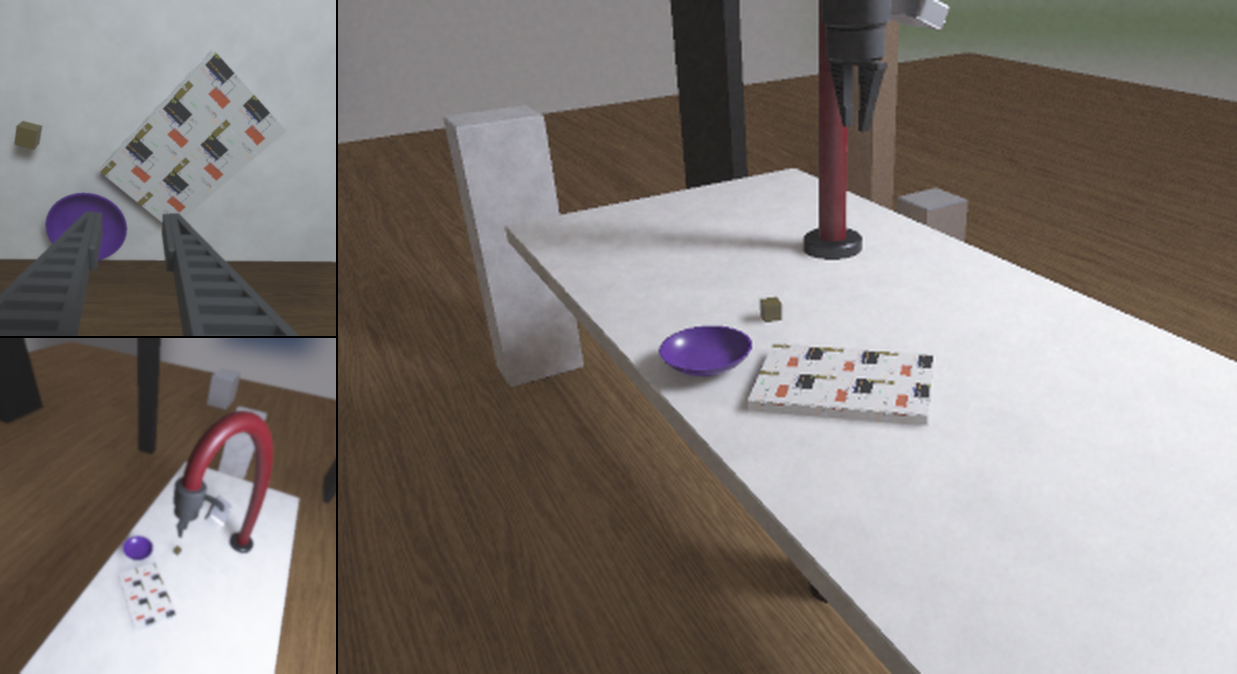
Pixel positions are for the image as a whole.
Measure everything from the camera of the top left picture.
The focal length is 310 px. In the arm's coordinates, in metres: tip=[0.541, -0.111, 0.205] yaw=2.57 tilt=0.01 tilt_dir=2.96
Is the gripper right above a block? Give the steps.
Block: at (28, 135)
Where the gripper would land: (131, 97)
Offset right in the image ≈ -0.116 m
Offset up in the image ≈ -0.039 m
Image right, in the arm's axes = (cos(yaw), sin(yaw)) = (cos(2.57), sin(2.57)) = (-0.841, 0.541)
Image up, in the arm's axes = (-sin(yaw), cos(yaw)) = (-0.541, -0.841)
Move = offset right × image right + offset up × image up = -0.116 × (-0.841, 0.541) + (-0.039) × (-0.541, -0.841) = (0.119, -0.030) m
Goal = tip + move = (0.541, -0.111) + (0.119, -0.030) = (0.660, -0.141) m
Distance to move = √(0.119² + (-0.030)²) = 0.123 m
Lined up (within 0.02 m)? 0.123 ≥ 0.02, so no
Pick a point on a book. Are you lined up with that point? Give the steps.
Book: at (193, 141)
Where the gripper would land: (131, 97)
Offset right in the image ≈ 0.073 m
Offset up in the image ≈ -0.047 m
Image right, in the arm's axes = (cos(yaw), sin(yaw)) = (cos(2.57), sin(2.57)) = (-0.841, 0.541)
Image up, in the arm's axes = (-sin(yaw), cos(yaw)) = (-0.541, -0.841)
Move = offset right × image right + offset up × image up = 0.073 × (-0.841, 0.541) + (-0.047) × (-0.541, -0.841) = (-0.036, 0.079) m
Goal = tip + move = (0.541, -0.111) + (-0.036, 0.079) = (0.505, -0.032) m
Distance to move = √((-0.036)² + 0.079²) = 0.087 m
Lined up (within 0.02 m)? 0.087 ≥ 0.02, so no
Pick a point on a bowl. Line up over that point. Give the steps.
Bowl: at (77, 208)
Where the gripper would land: (131, 97)
Offset right in the image ≈ -0.071 m
Offset up in the image ≈ -0.145 m
Image right, in the arm's axes = (cos(yaw), sin(yaw)) = (cos(2.57), sin(2.57)) = (-0.841, 0.541)
Image up, in the arm's axes = (-sin(yaw), cos(yaw)) = (-0.541, -0.841)
Move = offset right × image right + offset up × image up = -0.071 × (-0.841, 0.541) + (-0.145) × (-0.541, -0.841) = (0.138, 0.084) m
Goal = tip + move = (0.541, -0.111) + (0.138, 0.084) = (0.679, -0.027) m
Distance to move = √(0.138² + 0.084²) = 0.162 m
Already lined up (within 0.02 m)? 0.162 ≥ 0.02, so no
